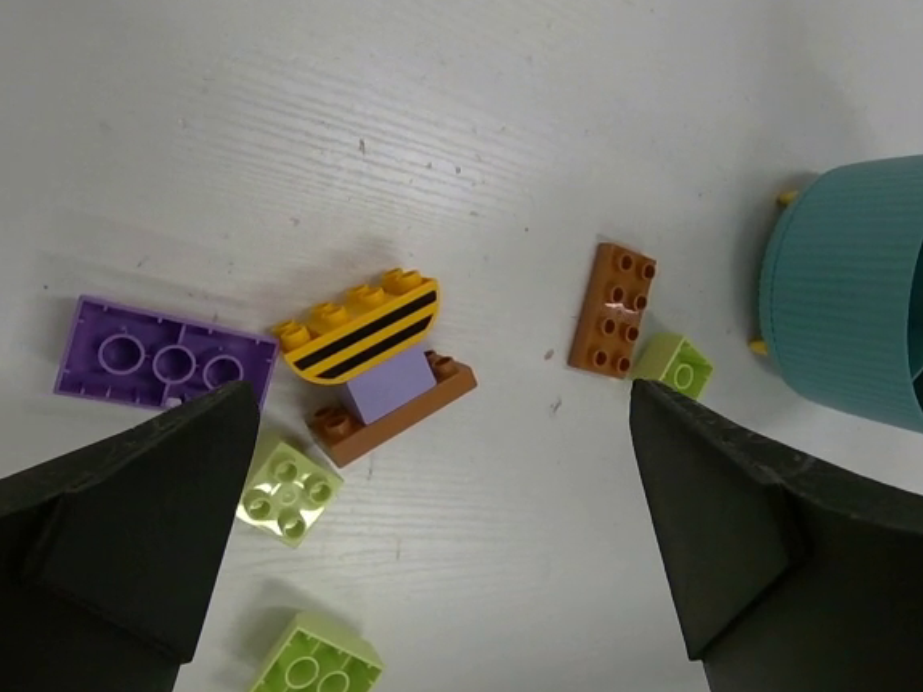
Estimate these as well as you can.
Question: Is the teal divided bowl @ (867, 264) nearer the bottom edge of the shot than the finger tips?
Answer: No.

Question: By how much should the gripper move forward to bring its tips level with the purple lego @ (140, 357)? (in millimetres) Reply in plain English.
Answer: The forward distance from the fingertips along the gripper's axis to the purple lego @ (140, 357) is 39 millimetres.

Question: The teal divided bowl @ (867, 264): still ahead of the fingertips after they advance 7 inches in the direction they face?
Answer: No.

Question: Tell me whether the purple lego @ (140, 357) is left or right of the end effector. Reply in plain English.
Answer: To center on the purple lego @ (140, 357), the arm must translate left.

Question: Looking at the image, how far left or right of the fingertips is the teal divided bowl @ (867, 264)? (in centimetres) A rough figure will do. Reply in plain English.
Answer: In the left-right direction, the teal divided bowl @ (867, 264) is displaced from the claw by 20 centimetres to the right.

